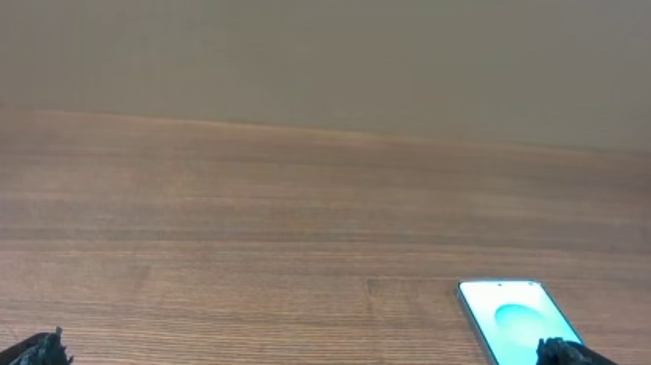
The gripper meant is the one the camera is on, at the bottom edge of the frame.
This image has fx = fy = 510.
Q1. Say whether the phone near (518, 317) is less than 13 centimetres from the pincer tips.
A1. no

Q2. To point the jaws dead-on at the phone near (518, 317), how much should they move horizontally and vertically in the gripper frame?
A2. right by 14.6 centimetres; down by 16.9 centimetres

